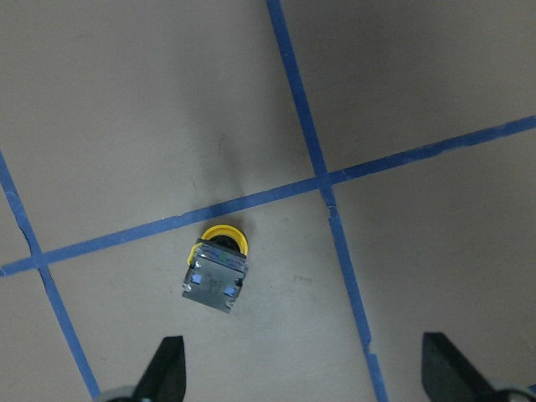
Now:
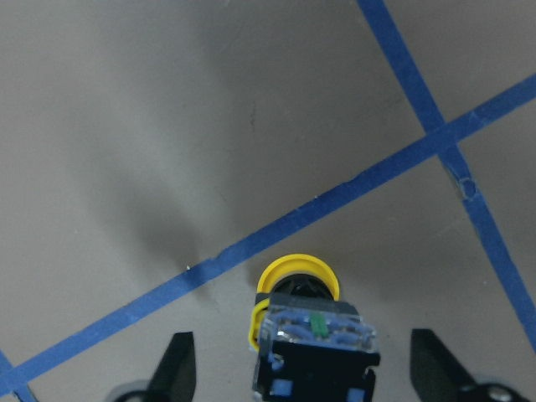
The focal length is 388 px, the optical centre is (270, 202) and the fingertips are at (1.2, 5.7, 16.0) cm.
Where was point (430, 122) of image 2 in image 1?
[319, 170]
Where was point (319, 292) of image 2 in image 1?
[231, 246]
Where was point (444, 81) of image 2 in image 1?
[331, 150]
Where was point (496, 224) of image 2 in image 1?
[345, 236]
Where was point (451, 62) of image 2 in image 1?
[337, 140]
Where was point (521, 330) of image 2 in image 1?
[348, 301]
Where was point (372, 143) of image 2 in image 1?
[284, 173]
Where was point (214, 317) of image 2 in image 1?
[171, 251]
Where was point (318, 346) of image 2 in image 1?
[216, 263]
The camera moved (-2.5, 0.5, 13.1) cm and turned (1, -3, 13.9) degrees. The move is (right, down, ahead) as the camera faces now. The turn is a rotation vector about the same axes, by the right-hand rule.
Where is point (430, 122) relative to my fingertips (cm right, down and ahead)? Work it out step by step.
Match in image 1: (319, 170)
Lens distortion: small
Without the rotation = (319, 170) rotated by (-1, 3, -13.9) degrees = (331, 163)
Disparity in x = 331 - 430 = -99 px
Pixels from centre = 331 - 270 = 61 px
Depth = (focal length * move right - pixels from centre * move ahead) / disparity = (388 * (-2.5) - 61 * 13.1) / (-99) = (-970 - 799.1) / (-99) = -1769.1 / (-99) = 17.9 cm
Right of the camera = (x - centre x) * depth / focal length = (430 - 270) * 17.9 / 388 = 7.4 cm
Down from the camera = (y - centre y) * depth / focal length = (122 - 202) * 17.9 / 388 = -3.7 cm
Offset = (right, down, depth) - fingertips = (7.4, -3.7, 17.9) - (1.2, 5.7, 16.0) = (6.2, -9.4, 1.9) cm
Between the fingers? no
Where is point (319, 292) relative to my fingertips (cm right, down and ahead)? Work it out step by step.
Match in image 1: (231, 246)
Lens distortion: small
Without the rotation = (231, 246) rotated by (-1, 3, -13.9) degrees = (264, 258)
Disparity in x = 264 - 319 = -55 px
Pixels from centre = 264 - 270 = -6 px
Depth = (focal length * move right - pixels from centre * move ahead) / disparity = (388 * (-2.5) - (-6) * 13.1) / (-55) = (-970 - (-78.6)) / (-55) = -891.4 / (-55) = 16.2 cm
Right of the camera = (x - centre x) * depth / focal length = (319 - 270) * 16.2 / 388 = 2.0 cm
Down from the camera = (y - centre y) * depth / focal length = (292 - 202) * 16.2 / 388 = 3.8 cm
Offset = (right, down, depth) - fingertips = (2.0, 3.8, 16.2) - (1.2, 5.7, 16.0) = (0.8, -1.9, 0.2) cm
Between the fingers? no
